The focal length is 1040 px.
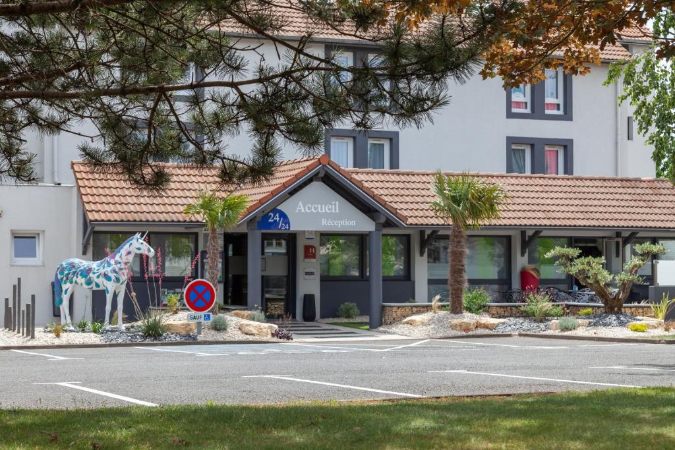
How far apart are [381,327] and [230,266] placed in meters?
5.13

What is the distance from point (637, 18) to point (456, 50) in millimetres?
3562

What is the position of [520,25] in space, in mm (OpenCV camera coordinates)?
(2068, -2258, 11789)

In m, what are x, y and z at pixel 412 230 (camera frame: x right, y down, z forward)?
(2.13, 0.17, 29.75)

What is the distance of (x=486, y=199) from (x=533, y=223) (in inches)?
177

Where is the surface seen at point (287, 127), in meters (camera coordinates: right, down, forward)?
(-0.54, -1.05, 11.27)

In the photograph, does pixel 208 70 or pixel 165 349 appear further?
pixel 165 349

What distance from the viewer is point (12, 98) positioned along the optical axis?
32.9 ft

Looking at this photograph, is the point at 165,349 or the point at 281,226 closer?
the point at 165,349

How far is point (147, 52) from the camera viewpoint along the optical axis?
11.4 metres

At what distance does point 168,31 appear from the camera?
1129cm

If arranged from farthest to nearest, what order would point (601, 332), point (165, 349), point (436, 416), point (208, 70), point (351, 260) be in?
point (351, 260) → point (601, 332) → point (165, 349) → point (208, 70) → point (436, 416)

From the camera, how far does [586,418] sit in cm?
920

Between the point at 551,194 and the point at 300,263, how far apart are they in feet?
27.0

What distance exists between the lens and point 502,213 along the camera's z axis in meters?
29.9

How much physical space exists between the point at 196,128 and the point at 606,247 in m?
22.2

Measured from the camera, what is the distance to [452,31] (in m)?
9.85

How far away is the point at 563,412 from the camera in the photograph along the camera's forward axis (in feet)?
31.6

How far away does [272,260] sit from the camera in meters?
28.9

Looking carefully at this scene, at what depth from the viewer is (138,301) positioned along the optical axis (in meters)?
26.8

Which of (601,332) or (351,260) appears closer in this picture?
(601,332)

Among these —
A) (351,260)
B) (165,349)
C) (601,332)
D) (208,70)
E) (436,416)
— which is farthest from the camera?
(351,260)

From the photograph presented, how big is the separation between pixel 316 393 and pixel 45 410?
356 centimetres
